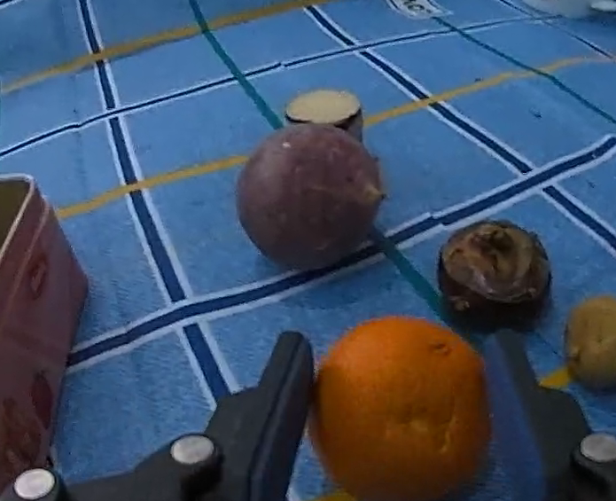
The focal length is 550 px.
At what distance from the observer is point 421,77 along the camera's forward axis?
0.941 feet

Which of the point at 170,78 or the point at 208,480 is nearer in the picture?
the point at 208,480

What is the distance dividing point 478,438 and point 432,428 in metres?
0.014

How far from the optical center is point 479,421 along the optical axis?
4.57 inches

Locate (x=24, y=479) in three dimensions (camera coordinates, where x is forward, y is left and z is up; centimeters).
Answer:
(7.2, 4.6, -3.6)

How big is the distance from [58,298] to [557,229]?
0.187 meters

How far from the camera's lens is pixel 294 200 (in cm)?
16.8

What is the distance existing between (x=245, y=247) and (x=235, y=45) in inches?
7.34

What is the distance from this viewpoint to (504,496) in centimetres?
12.7

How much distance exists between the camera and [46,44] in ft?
1.086

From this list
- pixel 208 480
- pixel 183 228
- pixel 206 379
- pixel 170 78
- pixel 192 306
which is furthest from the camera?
pixel 170 78

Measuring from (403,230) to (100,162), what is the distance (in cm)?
15.2

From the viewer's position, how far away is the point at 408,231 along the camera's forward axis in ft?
0.670

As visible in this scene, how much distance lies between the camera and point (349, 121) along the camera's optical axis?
21.7 centimetres

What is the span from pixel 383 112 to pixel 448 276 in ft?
0.404

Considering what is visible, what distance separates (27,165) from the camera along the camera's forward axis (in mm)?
260

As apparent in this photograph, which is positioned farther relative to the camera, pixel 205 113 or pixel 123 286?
pixel 205 113

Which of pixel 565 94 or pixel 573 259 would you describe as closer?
pixel 573 259

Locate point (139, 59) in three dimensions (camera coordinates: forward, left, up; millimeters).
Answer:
(332, 115, 122)

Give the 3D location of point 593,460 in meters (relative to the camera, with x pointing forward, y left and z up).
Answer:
(0.067, -0.040, -0.032)

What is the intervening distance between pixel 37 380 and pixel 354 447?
102 mm

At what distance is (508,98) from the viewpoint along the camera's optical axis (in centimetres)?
26.3

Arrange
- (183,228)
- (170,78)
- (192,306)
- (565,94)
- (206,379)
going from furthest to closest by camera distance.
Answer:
1. (170,78)
2. (565,94)
3. (183,228)
4. (192,306)
5. (206,379)
